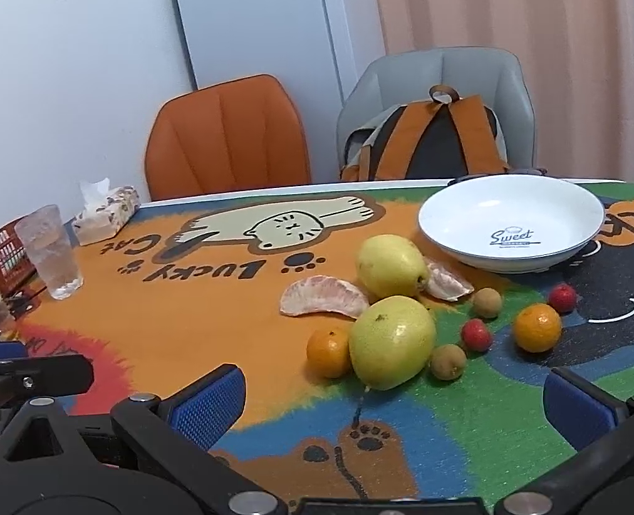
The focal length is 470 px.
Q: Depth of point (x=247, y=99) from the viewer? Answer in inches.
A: Roughly 51.0 in
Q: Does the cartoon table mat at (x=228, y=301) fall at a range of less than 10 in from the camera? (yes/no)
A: No
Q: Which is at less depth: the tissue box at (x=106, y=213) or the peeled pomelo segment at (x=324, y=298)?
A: The peeled pomelo segment
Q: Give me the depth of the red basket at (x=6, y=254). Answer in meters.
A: Roughly 0.699 m
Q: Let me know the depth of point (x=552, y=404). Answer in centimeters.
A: Roughly 11.0 cm
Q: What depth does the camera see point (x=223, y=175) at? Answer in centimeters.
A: Roughly 135.2 cm
